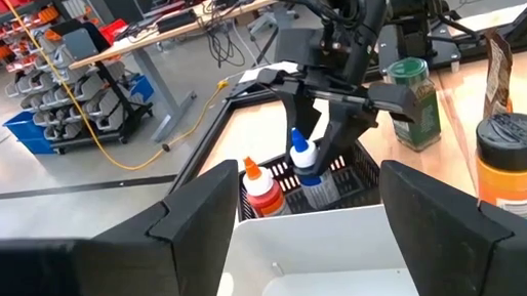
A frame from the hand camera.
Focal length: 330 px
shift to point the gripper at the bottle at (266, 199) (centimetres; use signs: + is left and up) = (+2.6, -12.8)
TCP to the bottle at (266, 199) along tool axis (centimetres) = 18.1
